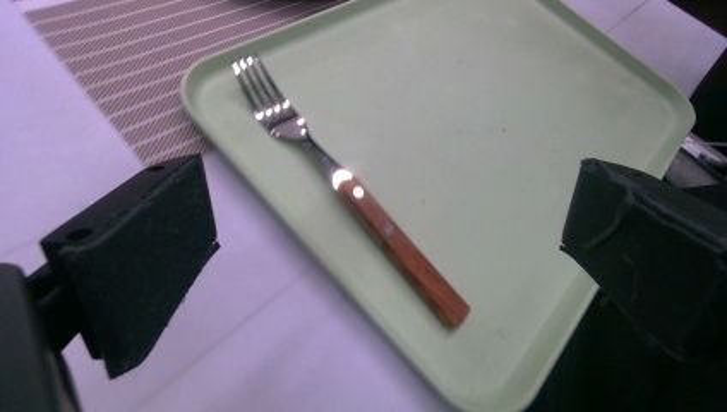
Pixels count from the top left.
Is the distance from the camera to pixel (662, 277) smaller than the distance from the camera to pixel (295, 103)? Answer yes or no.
Yes.

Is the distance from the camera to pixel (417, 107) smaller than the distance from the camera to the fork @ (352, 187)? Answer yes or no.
No.

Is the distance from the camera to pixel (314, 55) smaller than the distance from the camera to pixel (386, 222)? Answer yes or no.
No.

